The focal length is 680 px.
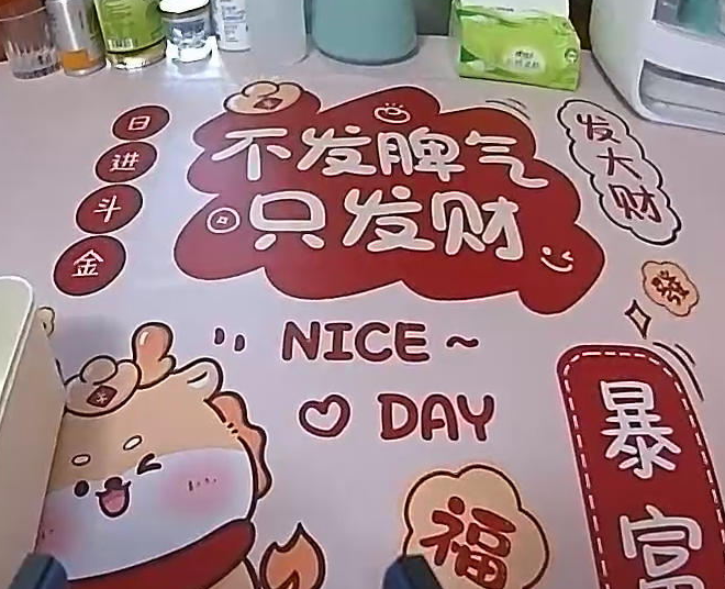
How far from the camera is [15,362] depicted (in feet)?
0.969

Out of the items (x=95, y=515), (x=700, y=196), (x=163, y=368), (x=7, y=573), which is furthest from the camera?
(x=700, y=196)

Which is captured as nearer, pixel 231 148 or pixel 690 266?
pixel 690 266

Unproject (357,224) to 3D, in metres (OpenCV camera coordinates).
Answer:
(-0.003, -0.052, 0.504)

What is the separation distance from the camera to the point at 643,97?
2.077ft

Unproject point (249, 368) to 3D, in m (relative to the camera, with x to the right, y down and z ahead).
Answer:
(-0.069, 0.045, 0.406)

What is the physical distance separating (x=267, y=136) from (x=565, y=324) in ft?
1.003

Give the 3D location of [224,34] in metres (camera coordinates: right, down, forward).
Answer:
(-0.140, -0.292, 0.700)

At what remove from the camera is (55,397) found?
35.5 centimetres

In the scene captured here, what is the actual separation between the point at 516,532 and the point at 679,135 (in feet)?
1.601

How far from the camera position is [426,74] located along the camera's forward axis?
0.681 meters

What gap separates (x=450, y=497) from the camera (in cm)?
35.1

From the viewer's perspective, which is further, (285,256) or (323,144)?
(323,144)

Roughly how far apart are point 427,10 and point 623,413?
1.851 feet

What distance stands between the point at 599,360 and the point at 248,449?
23.3cm

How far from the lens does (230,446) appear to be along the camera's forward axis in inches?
14.42

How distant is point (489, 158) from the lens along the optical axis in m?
0.576

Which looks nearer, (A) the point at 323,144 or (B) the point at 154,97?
(A) the point at 323,144

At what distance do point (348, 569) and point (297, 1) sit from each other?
55.9 cm

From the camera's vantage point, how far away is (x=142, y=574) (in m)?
0.308

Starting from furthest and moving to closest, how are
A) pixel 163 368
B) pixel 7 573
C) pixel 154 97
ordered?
pixel 154 97
pixel 163 368
pixel 7 573

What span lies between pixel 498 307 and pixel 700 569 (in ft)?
0.704

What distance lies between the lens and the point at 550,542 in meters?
0.334
